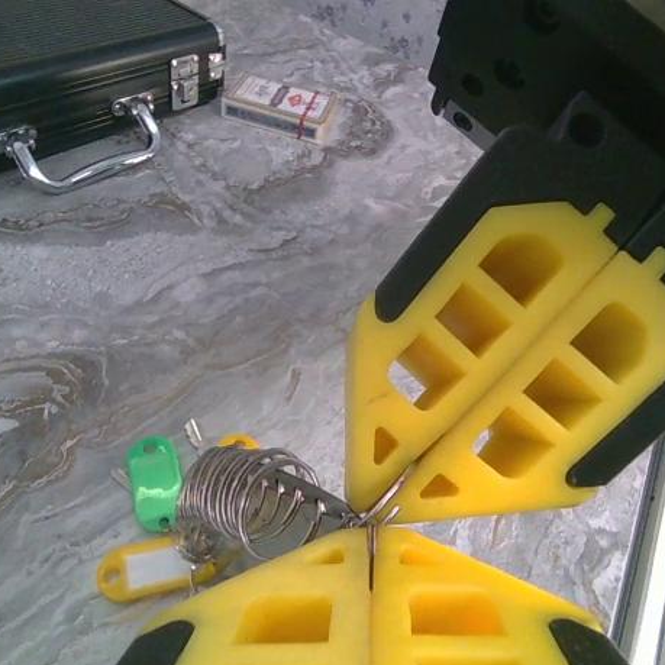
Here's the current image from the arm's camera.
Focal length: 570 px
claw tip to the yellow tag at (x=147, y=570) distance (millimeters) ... 176
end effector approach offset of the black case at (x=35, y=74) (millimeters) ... 327
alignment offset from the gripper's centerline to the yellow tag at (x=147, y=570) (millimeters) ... left by 90, down by 112
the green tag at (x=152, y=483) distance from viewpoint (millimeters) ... 249
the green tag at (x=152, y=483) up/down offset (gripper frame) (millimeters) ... down by 89
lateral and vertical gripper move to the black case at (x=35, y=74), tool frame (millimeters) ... left by 211, up by 75
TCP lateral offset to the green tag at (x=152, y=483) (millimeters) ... left by 94
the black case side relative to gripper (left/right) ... left
